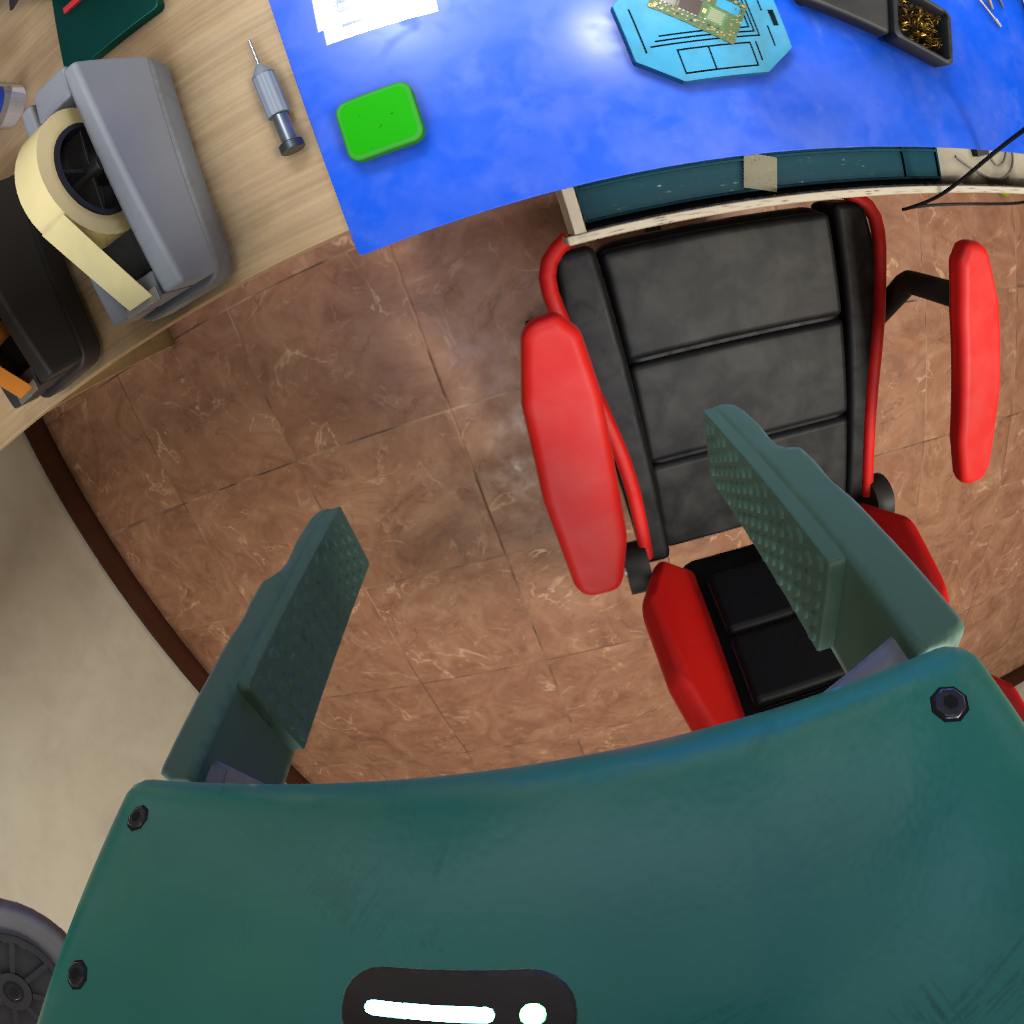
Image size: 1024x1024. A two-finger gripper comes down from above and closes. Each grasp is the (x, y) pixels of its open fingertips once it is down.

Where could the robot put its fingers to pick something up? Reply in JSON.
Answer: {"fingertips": [[252, 108], [297, 83]]}

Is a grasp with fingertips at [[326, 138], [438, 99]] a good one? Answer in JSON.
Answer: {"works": true}

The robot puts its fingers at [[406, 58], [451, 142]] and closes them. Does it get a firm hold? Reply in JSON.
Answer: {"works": false, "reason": "slips"}

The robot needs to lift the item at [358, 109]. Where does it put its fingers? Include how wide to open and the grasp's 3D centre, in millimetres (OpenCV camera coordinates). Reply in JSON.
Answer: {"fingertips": [[332, 144], [435, 106]], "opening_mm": 77, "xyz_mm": [-89, -266, 286]}

